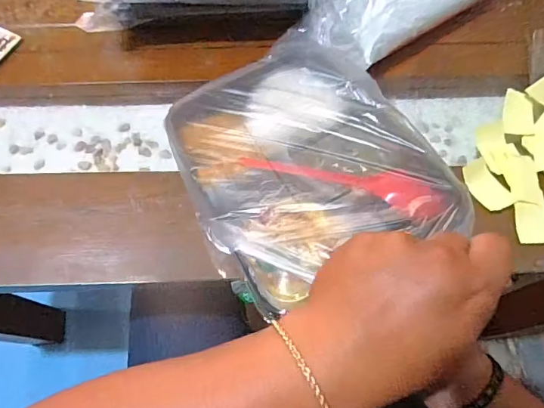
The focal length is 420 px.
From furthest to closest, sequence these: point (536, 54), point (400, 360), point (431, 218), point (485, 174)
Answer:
1. point (536, 54)
2. point (485, 174)
3. point (431, 218)
4. point (400, 360)

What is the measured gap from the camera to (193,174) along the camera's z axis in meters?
0.344

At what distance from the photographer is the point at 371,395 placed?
0.672 feet

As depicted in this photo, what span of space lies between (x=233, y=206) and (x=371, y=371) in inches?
6.06

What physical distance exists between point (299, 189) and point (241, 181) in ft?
0.150

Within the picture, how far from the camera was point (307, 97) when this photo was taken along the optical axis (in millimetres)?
359

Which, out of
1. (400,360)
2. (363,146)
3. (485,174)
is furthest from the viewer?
(485,174)

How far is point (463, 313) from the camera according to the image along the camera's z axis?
208mm

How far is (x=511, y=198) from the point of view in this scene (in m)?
0.401

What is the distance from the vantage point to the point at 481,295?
209 mm

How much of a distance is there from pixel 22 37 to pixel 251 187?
1.128 feet

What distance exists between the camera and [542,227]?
0.392 metres

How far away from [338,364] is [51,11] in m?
0.498

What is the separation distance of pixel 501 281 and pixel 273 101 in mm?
225

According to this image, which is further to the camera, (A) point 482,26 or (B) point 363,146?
(A) point 482,26

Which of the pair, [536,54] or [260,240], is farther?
[536,54]

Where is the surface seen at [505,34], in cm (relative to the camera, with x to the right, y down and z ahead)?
(26.4, -19.2, 48.4)

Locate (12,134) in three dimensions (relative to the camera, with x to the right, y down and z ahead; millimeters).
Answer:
(-287, -77, 460)

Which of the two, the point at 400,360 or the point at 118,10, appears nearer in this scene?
the point at 400,360

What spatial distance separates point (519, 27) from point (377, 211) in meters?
0.345

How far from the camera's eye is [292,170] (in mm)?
322

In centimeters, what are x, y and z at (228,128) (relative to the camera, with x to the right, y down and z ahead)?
(-3.7, -6.5, 35.9)

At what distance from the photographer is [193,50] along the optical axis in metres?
0.473
